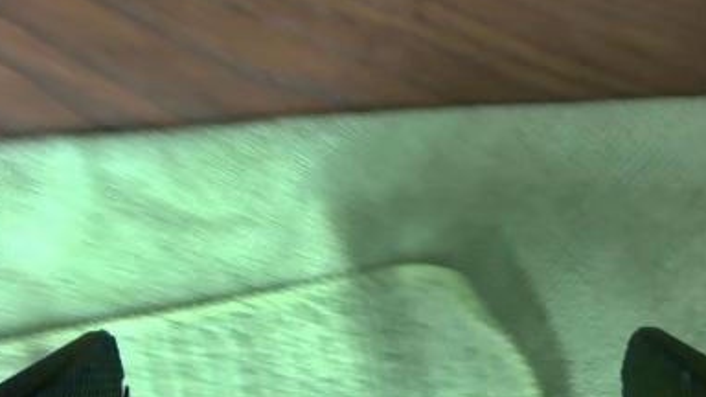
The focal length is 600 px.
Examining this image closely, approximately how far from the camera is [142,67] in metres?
0.17

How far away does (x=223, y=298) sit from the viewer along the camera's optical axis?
0.17m

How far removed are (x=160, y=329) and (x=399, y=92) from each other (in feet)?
0.31

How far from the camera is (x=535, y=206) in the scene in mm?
164

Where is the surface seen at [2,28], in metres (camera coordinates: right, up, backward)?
(-0.104, 0.050, -0.174)

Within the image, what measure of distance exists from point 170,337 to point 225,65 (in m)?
0.08

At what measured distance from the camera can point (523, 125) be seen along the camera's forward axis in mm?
164

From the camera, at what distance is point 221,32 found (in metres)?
0.17

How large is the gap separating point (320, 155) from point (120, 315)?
72mm

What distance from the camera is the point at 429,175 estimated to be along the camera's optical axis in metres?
0.17

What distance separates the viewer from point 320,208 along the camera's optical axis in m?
0.17

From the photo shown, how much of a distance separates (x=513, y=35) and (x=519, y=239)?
5.7 centimetres

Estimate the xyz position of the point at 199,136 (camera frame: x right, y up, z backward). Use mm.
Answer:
(-44, 18, -170)

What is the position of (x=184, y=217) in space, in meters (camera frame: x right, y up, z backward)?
(-0.047, -0.005, -0.170)

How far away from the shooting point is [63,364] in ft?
0.27

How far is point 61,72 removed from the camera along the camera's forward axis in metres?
0.17

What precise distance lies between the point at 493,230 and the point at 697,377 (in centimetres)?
9.0

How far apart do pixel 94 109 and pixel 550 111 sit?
0.427 ft
